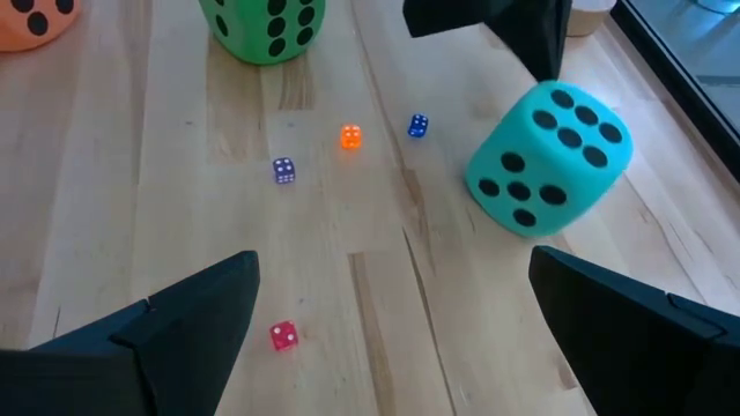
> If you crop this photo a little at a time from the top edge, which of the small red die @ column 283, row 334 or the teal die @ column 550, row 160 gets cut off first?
the teal die
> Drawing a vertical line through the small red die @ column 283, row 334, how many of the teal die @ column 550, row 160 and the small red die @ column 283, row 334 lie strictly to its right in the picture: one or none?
one
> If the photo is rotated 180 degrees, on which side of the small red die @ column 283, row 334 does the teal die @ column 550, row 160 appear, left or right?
left
